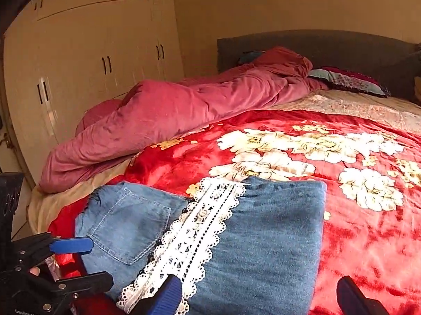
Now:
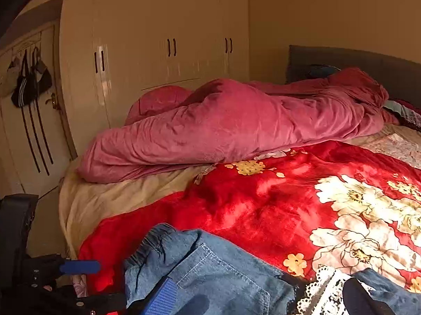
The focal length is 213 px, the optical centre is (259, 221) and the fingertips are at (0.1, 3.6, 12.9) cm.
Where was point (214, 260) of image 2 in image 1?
[133, 196]
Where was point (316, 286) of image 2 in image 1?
[201, 192]
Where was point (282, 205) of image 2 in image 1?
[190, 158]
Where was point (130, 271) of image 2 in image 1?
[77, 217]
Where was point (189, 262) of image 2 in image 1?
[115, 199]
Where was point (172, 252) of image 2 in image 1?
[105, 198]
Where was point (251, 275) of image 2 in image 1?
[158, 200]
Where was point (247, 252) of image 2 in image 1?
[158, 189]
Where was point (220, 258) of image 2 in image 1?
[137, 195]
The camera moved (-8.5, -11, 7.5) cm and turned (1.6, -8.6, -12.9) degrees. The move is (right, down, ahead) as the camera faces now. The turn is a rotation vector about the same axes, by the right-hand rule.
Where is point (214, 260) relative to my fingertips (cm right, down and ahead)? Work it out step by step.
Same point in image 1: (133, 196)
Lens distortion: too large to triangulate
Estimated depth: about 23.2 cm
Right of the camera: about -5.0 cm
Down from the camera: about 4.4 cm
From the fingertips = (right, down, depth) - fingertips = (-5.0, 4.4, 23.2) - (0.1, 3.6, 12.9) = (-5.1, 0.8, 10.3) cm
Between the fingers? no
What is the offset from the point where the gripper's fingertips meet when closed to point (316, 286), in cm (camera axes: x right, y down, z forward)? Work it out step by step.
Same point in image 1: (201, 192)
Lens distortion: small
Without the rotation = (201, 192) rotated by (-1.6, 8.6, 12.9) degrees = (241, 190)
Parallax in y = 190 - 286 = -96 px
Pixels from centre = 190 - 221 = -31 px
Depth = (focal length * move down - pixels from centre * move ahead) / parallax = (213 * (-11) - (-31) * 7.5) / (-96) = (-2343 - (-232.5)) / (-96) = -2110.5 / (-96) = 22.0 cm
Right of the camera: about 6.2 cm
Down from the camera: about 7.1 cm
From the fingertips = (right, down, depth) - fingertips = (6.2, 7.1, 22.0) - (0.1, 3.6, 12.9) = (6.1, 3.5, 9.1) cm
Between the fingers? no
